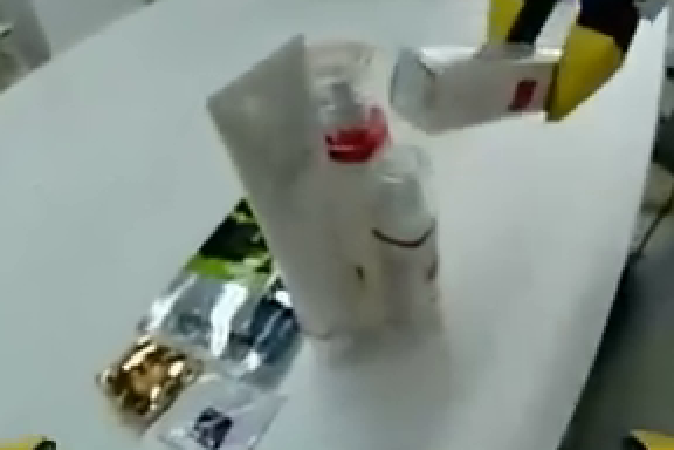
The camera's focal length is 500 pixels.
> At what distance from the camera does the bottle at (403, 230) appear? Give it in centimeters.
About 24.2cm
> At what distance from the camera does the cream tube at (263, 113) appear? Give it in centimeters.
About 18.7cm
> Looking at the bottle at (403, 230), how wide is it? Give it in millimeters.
About 32mm
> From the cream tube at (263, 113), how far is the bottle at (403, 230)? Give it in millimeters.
About 95mm
